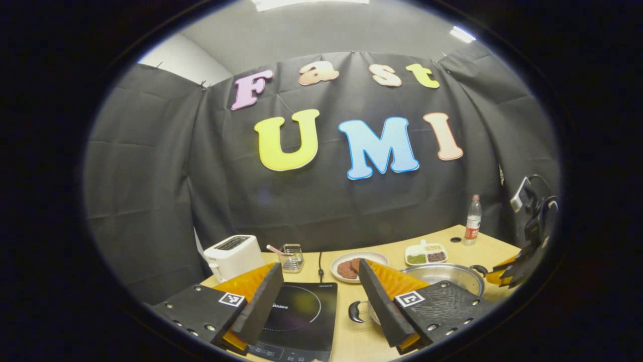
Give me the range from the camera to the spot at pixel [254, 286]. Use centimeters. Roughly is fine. 9 cm
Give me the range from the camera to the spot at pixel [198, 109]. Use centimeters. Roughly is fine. 84 cm
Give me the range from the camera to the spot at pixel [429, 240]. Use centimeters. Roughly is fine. 60 cm
